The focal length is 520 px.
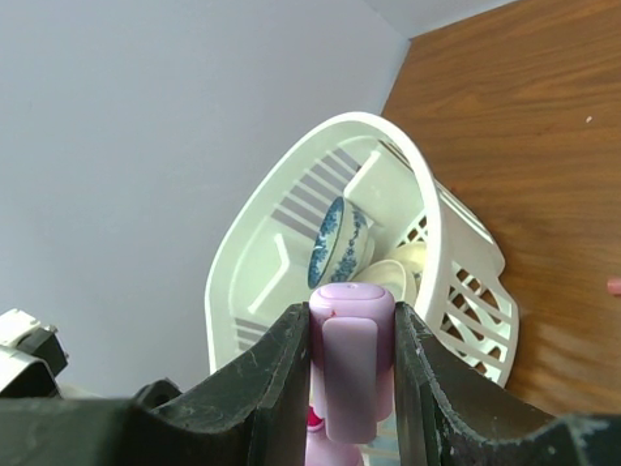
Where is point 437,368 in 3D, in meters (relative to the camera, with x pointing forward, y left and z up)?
(0.092, -0.024, -0.025)

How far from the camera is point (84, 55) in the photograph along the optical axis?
0.67m

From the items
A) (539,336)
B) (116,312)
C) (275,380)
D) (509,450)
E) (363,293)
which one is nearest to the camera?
(509,450)

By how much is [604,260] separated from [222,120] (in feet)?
1.76

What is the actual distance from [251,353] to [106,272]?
2.118 ft

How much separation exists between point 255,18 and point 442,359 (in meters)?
0.76

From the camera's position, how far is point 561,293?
44.4cm

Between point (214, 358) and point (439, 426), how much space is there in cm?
54.0

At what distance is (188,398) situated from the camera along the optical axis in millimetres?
82

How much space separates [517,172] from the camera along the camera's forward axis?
1.805 ft

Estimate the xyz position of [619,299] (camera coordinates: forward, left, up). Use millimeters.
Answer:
(398, -254, -54)

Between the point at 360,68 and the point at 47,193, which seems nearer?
the point at 47,193

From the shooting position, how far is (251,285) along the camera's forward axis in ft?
2.30

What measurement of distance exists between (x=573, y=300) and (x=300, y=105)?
522 mm

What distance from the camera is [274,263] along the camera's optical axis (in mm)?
700

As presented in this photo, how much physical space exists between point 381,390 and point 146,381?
665 mm

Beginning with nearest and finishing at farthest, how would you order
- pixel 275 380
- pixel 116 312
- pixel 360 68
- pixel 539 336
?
1. pixel 275 380
2. pixel 539 336
3. pixel 116 312
4. pixel 360 68

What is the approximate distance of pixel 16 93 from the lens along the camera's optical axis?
634 millimetres

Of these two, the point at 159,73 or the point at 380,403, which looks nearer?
the point at 380,403

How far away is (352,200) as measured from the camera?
0.62 metres

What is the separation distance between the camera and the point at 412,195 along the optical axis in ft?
2.05

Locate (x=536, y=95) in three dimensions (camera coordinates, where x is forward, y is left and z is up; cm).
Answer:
(57.6, -26.1, 15.9)

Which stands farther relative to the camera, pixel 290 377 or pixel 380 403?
pixel 380 403
